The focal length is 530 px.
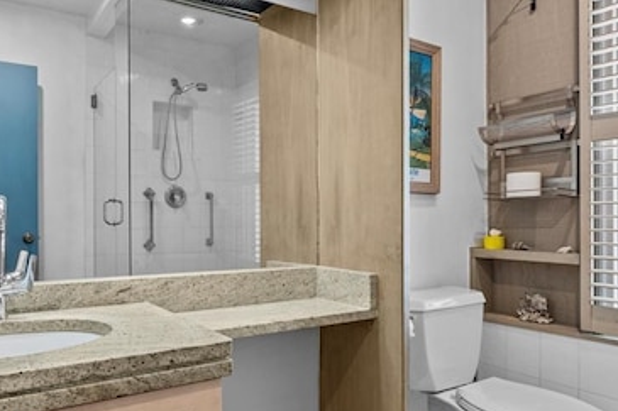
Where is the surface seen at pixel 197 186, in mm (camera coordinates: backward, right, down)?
(-1915, -411, -66)

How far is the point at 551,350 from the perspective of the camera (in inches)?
93.6

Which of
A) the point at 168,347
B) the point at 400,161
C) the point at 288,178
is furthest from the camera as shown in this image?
the point at 288,178

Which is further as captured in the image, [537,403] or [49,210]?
[537,403]

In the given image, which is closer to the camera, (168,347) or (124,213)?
(168,347)

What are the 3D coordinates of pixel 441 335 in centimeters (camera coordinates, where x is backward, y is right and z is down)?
(-217, 52, 53)

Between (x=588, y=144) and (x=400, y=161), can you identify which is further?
(x=588, y=144)

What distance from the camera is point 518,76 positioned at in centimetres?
262

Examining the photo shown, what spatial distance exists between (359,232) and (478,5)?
1.52 m

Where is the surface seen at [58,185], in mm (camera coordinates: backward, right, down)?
(-1579, -771, -62)

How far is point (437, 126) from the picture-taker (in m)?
2.54

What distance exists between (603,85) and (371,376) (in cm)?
152

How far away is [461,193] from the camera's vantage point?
2.64 meters

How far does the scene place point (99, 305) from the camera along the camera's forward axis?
1.57 meters

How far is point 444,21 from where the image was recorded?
2601 millimetres

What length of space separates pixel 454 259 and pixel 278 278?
103 centimetres

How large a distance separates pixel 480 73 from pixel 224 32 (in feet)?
4.50

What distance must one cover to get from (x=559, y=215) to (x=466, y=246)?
42 centimetres

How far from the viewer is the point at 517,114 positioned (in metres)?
2.60

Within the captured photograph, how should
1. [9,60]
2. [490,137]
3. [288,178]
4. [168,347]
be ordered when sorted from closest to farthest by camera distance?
[168,347] < [9,60] < [288,178] < [490,137]

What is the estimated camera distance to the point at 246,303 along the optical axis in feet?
6.16

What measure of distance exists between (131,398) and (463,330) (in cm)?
161

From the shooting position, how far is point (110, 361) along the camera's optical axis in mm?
938
